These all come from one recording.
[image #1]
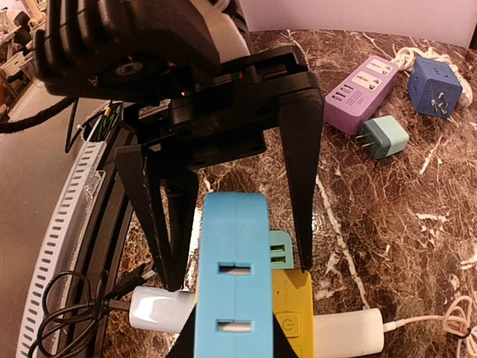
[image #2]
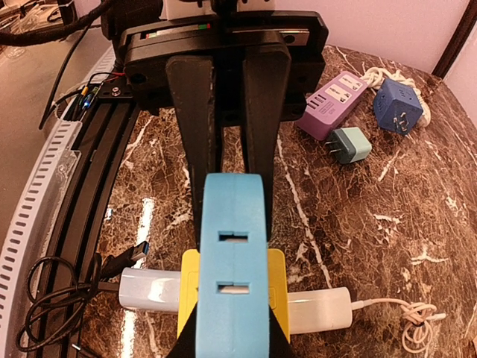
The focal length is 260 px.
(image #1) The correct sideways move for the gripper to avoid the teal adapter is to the left.
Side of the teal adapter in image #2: right.
